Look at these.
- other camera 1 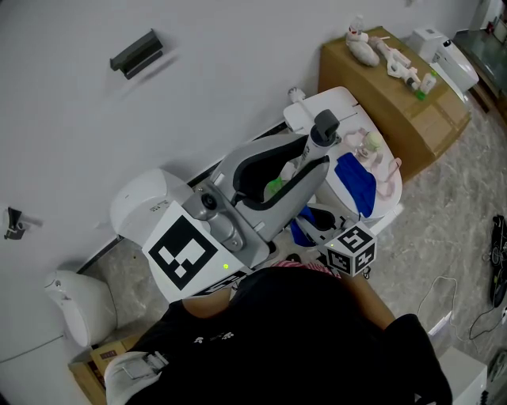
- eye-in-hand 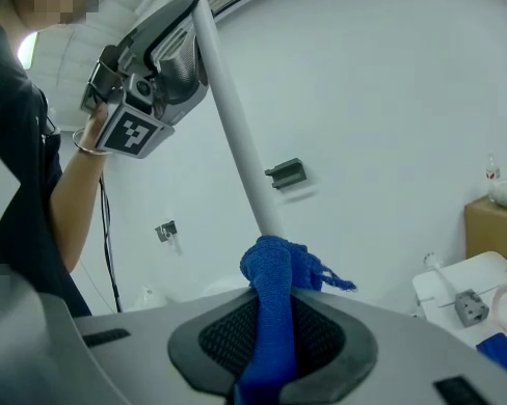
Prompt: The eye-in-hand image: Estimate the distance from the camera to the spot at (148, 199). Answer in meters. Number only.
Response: 1.520

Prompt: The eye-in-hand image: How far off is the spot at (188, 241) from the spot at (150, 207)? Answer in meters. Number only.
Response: 0.658

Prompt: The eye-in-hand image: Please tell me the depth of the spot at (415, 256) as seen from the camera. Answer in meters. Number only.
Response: 0.498

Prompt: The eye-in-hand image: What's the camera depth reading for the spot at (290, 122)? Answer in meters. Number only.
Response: 0.765

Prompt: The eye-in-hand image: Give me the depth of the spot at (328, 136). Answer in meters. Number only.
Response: 0.675

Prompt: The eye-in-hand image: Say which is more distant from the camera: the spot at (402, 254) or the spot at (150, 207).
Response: spot at (150, 207)

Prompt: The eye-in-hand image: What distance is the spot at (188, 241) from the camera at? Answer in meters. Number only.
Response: 1.252

